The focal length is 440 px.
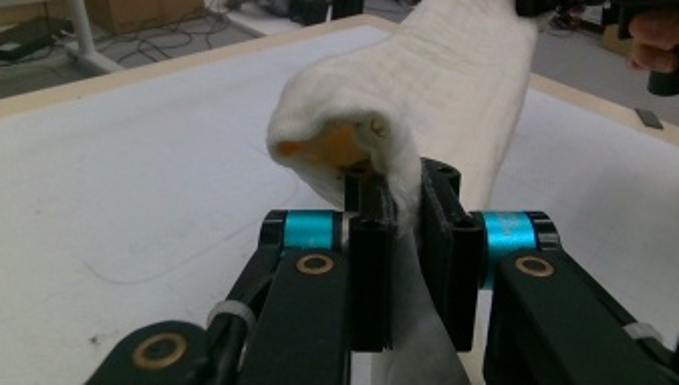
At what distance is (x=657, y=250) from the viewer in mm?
302

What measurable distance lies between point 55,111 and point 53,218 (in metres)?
0.143

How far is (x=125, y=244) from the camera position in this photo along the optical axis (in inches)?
10.50

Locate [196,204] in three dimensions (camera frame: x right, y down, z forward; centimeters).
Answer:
(-9.7, 0.8, 30.0)

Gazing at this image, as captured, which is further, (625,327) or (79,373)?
(79,373)

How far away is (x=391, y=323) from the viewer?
89 mm

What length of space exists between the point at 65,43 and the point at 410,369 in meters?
2.328

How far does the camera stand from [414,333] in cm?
8.6

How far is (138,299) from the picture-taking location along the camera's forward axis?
23.8 centimetres

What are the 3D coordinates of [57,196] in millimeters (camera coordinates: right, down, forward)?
(-186, 2, 295)

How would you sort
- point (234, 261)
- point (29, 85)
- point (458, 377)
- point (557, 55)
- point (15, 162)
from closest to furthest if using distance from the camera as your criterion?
1. point (458, 377)
2. point (234, 261)
3. point (15, 162)
4. point (29, 85)
5. point (557, 55)

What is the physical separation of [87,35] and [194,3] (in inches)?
30.98

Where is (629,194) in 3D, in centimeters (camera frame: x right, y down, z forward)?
(24.2, 0.2, 35.4)

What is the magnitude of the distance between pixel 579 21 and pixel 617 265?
131.66 inches

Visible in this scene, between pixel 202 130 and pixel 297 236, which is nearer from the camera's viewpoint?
pixel 297 236

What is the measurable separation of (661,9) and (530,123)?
17.5 centimetres

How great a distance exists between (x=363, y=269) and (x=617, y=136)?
0.452m

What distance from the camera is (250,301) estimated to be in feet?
0.240

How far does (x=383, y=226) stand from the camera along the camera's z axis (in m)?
0.084

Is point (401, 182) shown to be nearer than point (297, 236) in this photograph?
No

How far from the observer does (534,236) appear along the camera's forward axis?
8.3cm

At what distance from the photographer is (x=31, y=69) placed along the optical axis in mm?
1817

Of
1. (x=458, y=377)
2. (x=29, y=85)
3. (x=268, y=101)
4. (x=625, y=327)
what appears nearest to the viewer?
(x=625, y=327)
